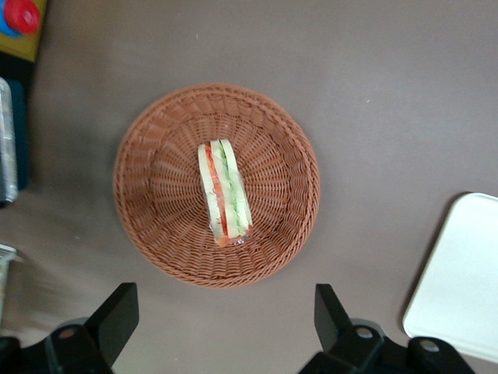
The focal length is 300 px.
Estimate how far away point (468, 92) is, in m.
0.433
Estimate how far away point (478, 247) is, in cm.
47.7
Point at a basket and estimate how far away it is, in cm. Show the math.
Position in the image: (156, 156)
Edge pixels: (115, 160), (316, 211)
Span in the image = √((316 - 115)² + (211 - 160)²) = 207 px
Real span ≈ 29.0 cm
Depth = focal length × real span / span in the image = 300 × 29.0 / 207 = 42.0 cm
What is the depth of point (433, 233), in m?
0.478
